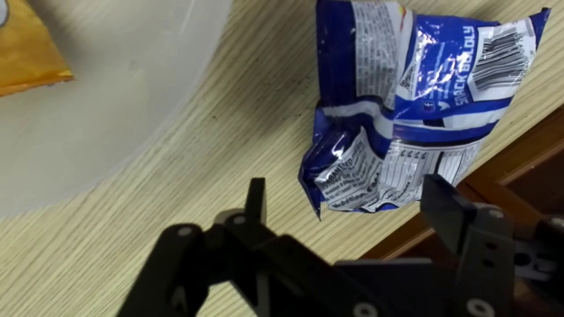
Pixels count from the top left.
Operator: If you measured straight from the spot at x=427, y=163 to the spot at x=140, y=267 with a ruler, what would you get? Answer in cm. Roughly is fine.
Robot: That's roughly 21 centimeters.
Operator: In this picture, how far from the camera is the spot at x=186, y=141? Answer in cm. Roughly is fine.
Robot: Approximately 20 centimeters.
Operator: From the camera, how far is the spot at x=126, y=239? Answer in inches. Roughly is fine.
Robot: 9 inches.
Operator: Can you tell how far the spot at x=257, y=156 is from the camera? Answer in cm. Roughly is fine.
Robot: Its depth is about 21 centimeters.
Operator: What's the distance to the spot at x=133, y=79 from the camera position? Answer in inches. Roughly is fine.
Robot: Roughly 6 inches from the viewpoint.
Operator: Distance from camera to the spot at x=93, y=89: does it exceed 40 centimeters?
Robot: no
